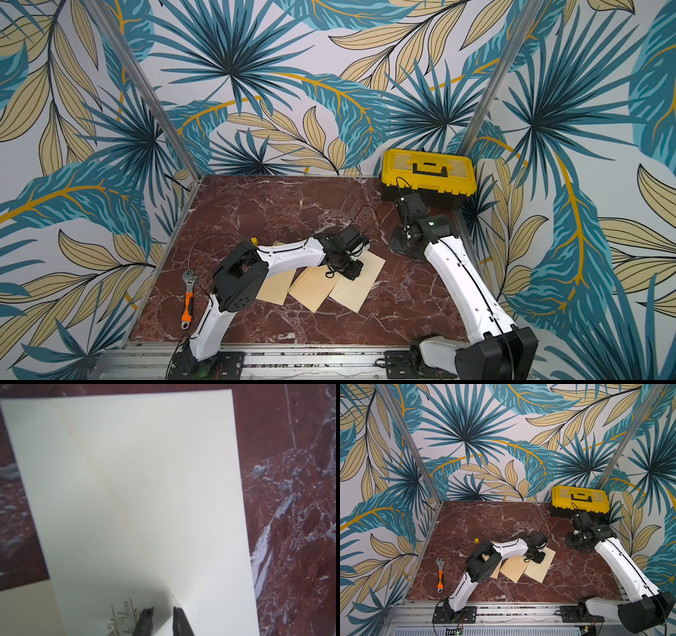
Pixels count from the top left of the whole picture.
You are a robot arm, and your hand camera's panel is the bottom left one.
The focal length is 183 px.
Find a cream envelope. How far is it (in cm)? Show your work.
Position in the image: (141, 476)
Edge pixels: (41, 548), (245, 524)
Apparent size = √((245 − 41)² + (548 − 524)²) = 205 px
Physical size ≈ 11.3 cm
Depth = focal length × physical size / apparent size = 183 × 11.3 / 205 = 10.1 cm
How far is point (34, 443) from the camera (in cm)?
7.8
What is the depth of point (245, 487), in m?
0.115
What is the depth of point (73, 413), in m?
0.082
